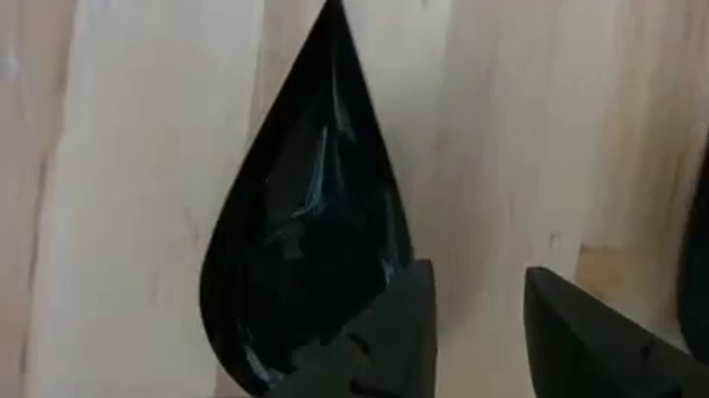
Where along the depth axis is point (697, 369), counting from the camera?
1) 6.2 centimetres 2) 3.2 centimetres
1) 6.2 centimetres

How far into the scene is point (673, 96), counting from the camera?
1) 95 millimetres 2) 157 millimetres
2) 157 millimetres

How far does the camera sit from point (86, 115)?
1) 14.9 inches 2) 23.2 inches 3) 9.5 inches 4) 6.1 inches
4) 6.1 inches

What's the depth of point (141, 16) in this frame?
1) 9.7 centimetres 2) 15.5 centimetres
2) 15.5 centimetres

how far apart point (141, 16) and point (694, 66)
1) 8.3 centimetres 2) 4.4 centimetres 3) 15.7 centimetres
3) 15.7 centimetres

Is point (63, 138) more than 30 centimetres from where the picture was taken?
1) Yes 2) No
2) No

